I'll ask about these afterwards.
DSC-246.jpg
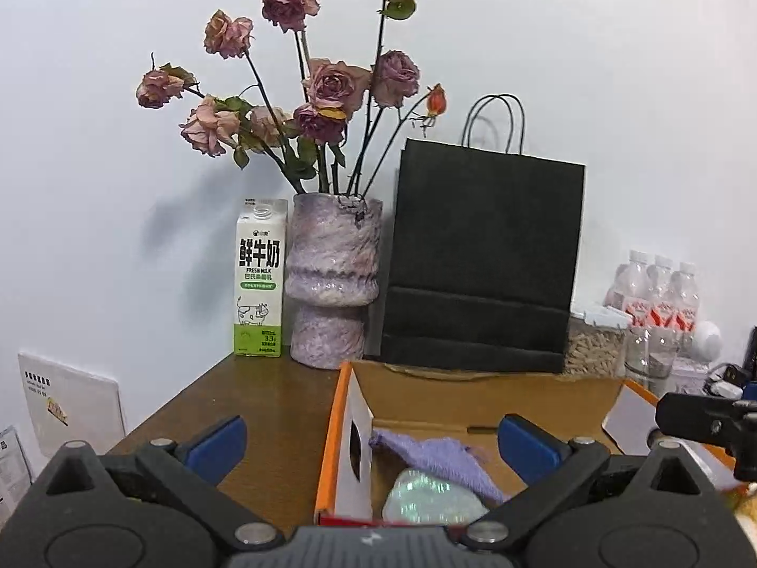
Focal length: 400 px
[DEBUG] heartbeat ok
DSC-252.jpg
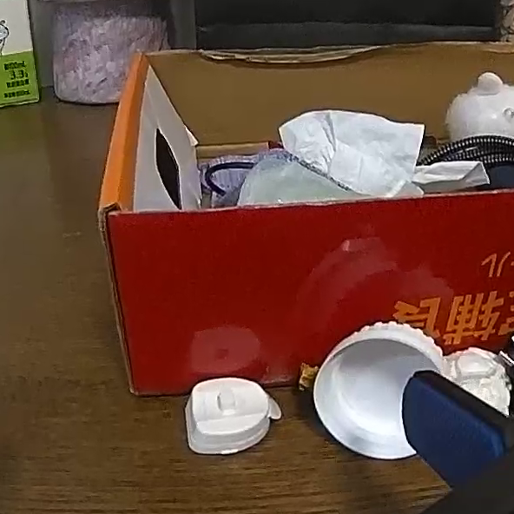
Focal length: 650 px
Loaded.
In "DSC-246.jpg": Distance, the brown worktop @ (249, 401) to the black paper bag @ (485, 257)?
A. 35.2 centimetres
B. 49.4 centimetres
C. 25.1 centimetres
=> A
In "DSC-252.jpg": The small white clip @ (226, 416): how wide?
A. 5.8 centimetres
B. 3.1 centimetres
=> B
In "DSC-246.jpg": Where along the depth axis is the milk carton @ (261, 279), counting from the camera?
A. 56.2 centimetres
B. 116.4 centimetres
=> A
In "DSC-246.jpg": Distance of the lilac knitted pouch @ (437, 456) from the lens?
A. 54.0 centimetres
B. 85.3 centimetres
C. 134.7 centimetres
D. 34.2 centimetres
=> D
